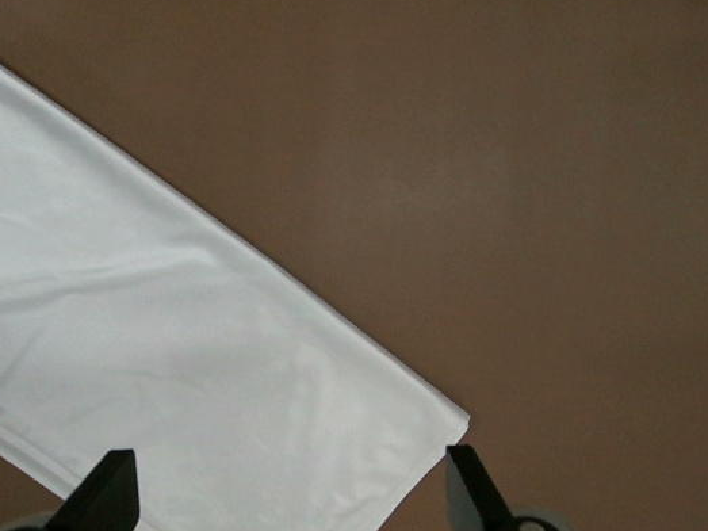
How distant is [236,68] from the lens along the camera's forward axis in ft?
1.504

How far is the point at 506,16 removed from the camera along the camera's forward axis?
46.4 centimetres

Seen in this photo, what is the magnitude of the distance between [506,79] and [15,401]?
53.9 centimetres

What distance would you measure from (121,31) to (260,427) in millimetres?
380

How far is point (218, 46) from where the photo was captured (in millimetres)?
455

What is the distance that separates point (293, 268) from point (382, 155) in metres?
0.131

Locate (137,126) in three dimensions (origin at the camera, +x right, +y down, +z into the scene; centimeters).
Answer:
(-19.6, -12.6, 46.3)

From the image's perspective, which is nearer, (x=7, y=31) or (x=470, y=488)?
(x=470, y=488)

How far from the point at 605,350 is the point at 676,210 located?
5.59 inches

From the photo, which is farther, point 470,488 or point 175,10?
point 175,10

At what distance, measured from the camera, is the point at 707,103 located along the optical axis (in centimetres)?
48.1

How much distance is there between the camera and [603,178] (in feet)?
1.582

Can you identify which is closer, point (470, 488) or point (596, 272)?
point (470, 488)

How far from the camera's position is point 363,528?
496 mm

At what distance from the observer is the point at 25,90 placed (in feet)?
1.467

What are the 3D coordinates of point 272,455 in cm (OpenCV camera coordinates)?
(-7.7, 18.0, 49.2)

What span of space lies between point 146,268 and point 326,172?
18.6cm

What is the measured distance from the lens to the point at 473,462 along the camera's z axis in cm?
13.8

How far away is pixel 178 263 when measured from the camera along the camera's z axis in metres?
0.473

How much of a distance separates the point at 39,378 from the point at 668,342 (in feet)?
1.922

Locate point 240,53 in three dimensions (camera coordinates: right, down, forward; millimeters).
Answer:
(-101, -187, 457)
